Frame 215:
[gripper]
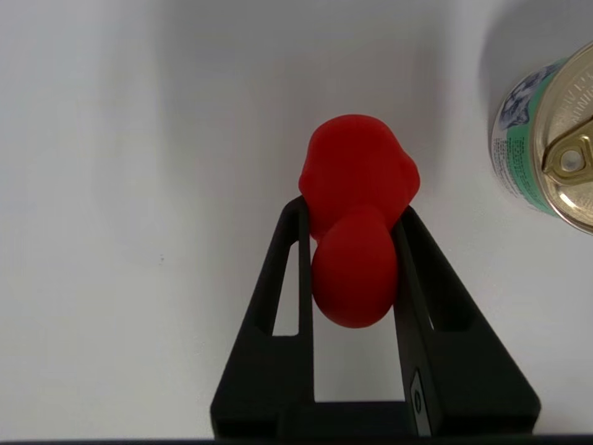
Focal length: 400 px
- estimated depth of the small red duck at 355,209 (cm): 10.3
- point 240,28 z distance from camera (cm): 15.8
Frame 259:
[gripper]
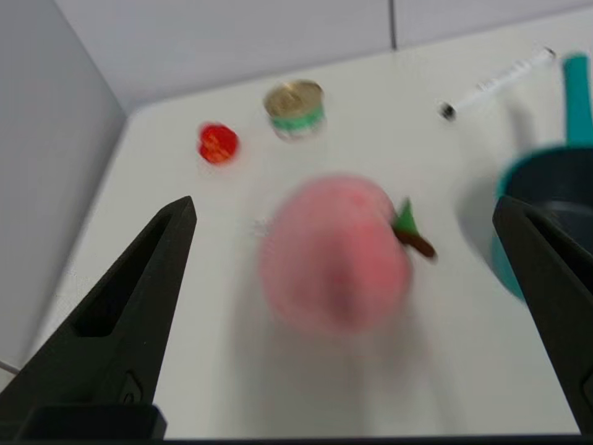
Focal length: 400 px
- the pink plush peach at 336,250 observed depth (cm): 23.0
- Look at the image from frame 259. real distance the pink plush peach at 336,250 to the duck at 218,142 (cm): 25.0
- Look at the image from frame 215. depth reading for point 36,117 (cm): 16.6
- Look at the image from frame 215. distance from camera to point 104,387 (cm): 18.4
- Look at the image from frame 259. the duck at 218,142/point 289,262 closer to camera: point 289,262
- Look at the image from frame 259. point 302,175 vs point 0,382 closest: point 0,382
